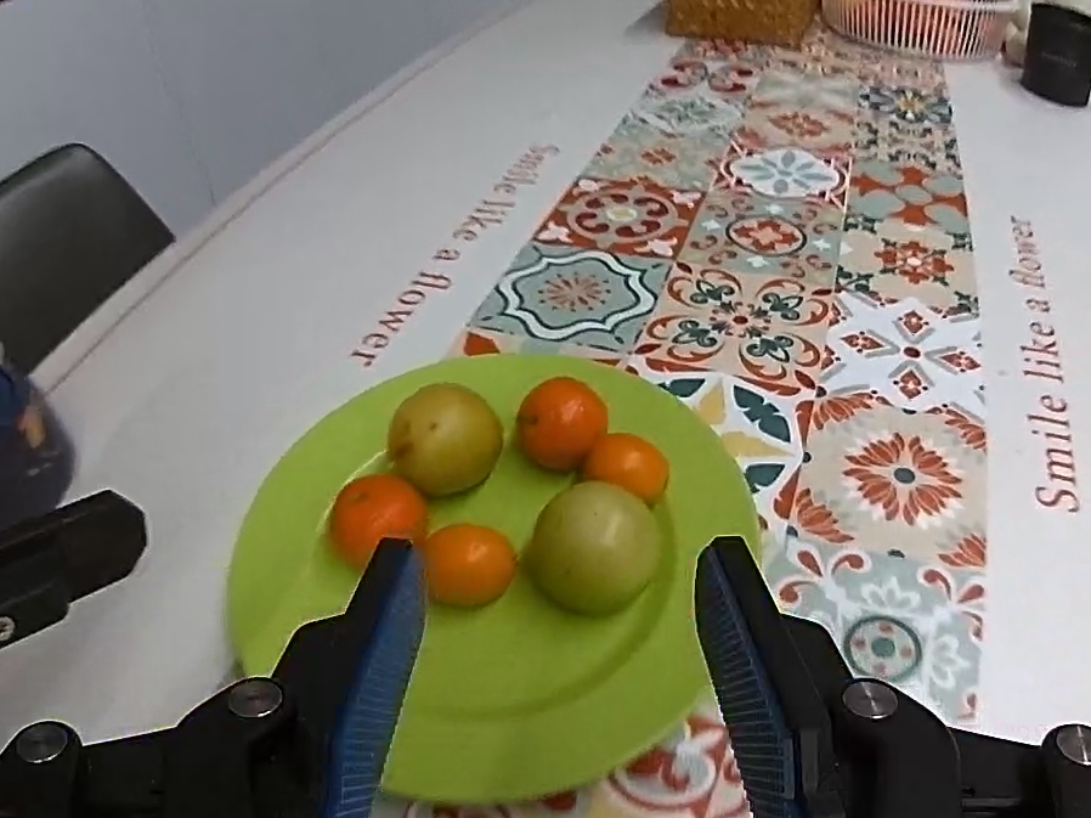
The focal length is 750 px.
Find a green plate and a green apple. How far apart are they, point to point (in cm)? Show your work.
Green plate: pixel (525, 695), depth ≈ 25.7 cm
Green apple: pixel (593, 552), depth ≈ 26.4 cm
Offset in the image plane ≈ 6.0 cm
Depth offset = 26.4 - 25.7 = 0.7 cm
Total distance = √(offset in the image plane² + depth offset²) = √(6.0² + 0.7²) = 6.0 cm
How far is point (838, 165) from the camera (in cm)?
53.9
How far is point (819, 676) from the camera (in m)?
0.084
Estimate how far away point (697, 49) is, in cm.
76.6
